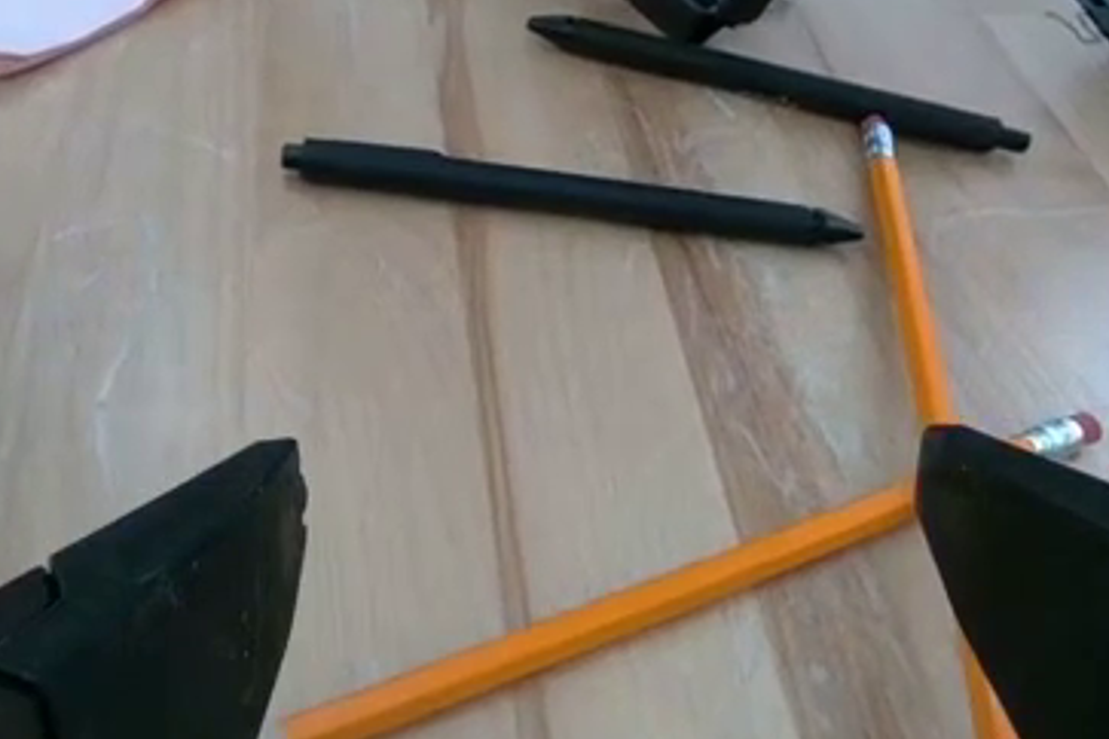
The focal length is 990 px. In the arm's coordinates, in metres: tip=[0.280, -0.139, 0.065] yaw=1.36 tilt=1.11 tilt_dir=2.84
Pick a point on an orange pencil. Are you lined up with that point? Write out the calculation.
Orange pencil: pixel (368, 713)
Going straight down, the gripper lands at: (500, 707)
Offset right in the image ≈ -0.021 m
Offset up in the image ≈ -0.002 m
Image right, in the arm's axes = (cos(yaw), sin(yaw)) = (cos(1.36), sin(1.36)) = (0.209, 0.978)
Image up, in the arm's axes = (-sin(yaw), cos(yaw)) = (-0.978, 0.209)
Move = offset right · image right + offset up · image up = -0.021 · (0.209, 0.978) + (-0.002) · (-0.978, 0.209) = (-0.002, -0.021) m
Goal = tip + move = (0.280, -0.139) + (-0.002, -0.021) = (0.278, -0.160) m
Length of the move = √((-0.002)² + (-0.021)²) = 0.021 m
Lined up (within 0.02 m)? 0.021 ≥ 0.02, so no
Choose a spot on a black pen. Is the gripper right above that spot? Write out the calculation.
Black pen: pixel (380, 169)
Going straight down, the gripper lands at: (500, 707)
Offset right in the image ≈ -0.031 m
Offset up in the image ≈ 0.122 m
Image right, in the arm's axes = (cos(yaw), sin(yaw)) = (cos(1.36), sin(1.36)) = (0.209, 0.978)
Image up, in the arm's axes = (-sin(yaw), cos(yaw)) = (-0.978, 0.209)
Move = offset right · image right + offset up · image up = -0.031 · (0.209, 0.978) + 0.122 · (-0.978, 0.209) = (-0.126, -0.005) m
Goal = tip + move = (0.280, -0.139) + (-0.126, -0.005) = (0.154, -0.144) m
Length of the move = √((-0.126)² + (-0.005)²) = 0.126 m
Lined up (within 0.02 m)? 0.126 ≥ 0.02, so no
